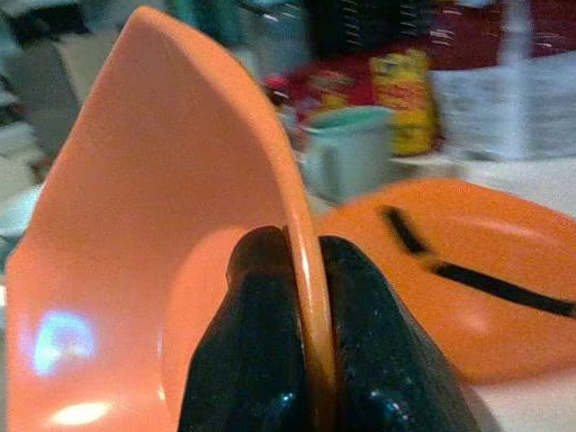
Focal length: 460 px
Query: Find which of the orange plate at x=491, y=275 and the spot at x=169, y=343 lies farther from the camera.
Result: the orange plate at x=491, y=275
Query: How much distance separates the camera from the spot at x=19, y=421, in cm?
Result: Estimated at 19.6 cm.
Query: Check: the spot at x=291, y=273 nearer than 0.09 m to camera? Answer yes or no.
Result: yes
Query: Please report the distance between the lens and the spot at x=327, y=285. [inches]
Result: Close to 2.8 in.
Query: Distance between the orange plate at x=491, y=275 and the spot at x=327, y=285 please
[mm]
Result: They're about 260 mm apart.
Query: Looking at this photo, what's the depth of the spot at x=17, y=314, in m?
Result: I'd say 0.208 m.
